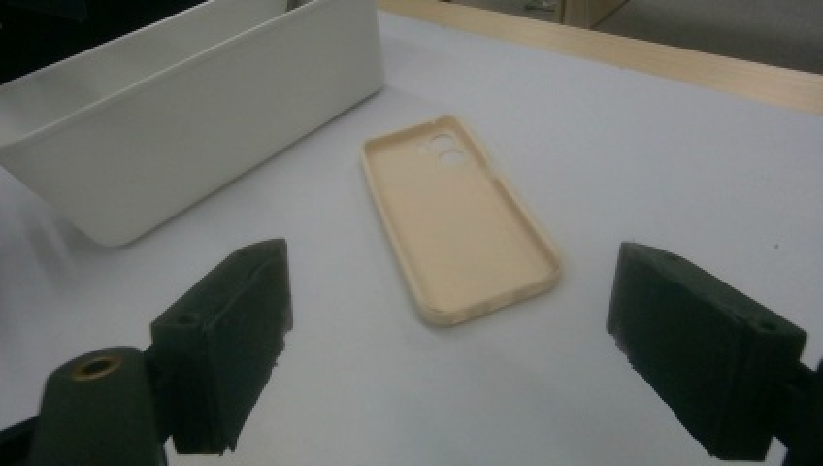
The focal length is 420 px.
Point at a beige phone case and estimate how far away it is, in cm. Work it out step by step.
Position in the image: (476, 251)
Edges: (393, 242), (513, 192)
Size in pixels = √((513 − 393)² + (242 − 192)²) = 130 px
Real size ≈ 8.1 cm
Depth = focal length × real size ÷ size in pixels = 420 × 8.1 ÷ 130 = 26.2 cm
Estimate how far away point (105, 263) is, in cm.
28.5
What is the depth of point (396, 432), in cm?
18.6
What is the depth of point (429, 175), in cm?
29.5
